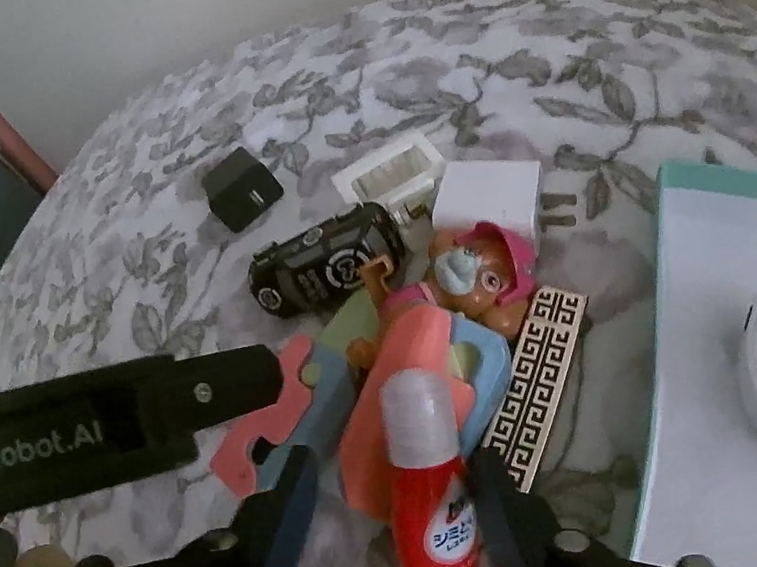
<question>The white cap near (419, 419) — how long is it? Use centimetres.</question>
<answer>roughly 2.6 cm</answer>
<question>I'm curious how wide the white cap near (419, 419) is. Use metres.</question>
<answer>roughly 0.019 m</answer>
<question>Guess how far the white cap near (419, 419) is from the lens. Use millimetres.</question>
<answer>roughly 111 mm</answer>
